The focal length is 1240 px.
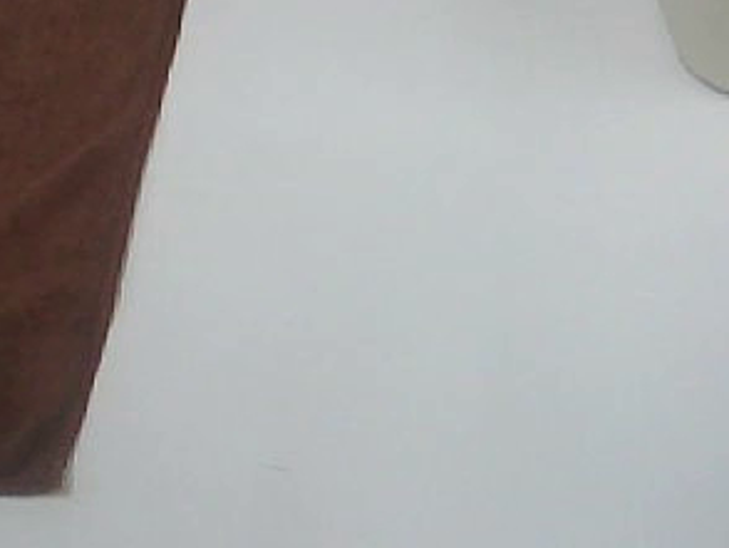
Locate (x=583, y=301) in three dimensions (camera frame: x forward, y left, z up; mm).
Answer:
(424, -75, -9)

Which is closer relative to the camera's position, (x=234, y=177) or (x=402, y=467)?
(x=402, y=467)

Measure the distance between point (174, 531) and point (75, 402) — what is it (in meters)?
0.057

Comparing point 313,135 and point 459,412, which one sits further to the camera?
point 313,135

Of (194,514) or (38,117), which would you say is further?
(38,117)

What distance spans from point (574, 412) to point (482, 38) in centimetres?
17.3

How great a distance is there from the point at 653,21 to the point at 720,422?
185 mm

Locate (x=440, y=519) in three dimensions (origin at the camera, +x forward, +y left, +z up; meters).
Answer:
(0.378, -0.023, -0.074)

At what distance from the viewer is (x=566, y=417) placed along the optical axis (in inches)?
15.68

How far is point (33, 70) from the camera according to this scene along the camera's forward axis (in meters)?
0.487

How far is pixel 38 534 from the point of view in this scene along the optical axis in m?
0.375

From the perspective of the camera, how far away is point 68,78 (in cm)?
48.5

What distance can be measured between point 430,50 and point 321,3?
5.2 centimetres

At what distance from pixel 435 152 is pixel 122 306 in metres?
0.130

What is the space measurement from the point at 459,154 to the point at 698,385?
122mm

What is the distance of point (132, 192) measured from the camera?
0.452m

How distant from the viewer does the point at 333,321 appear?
1.378 feet

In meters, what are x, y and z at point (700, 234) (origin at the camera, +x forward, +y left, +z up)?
(0.441, -0.118, 0.014)

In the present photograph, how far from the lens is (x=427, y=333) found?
0.417 m

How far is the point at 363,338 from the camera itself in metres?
0.416

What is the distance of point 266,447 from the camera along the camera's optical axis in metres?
0.392
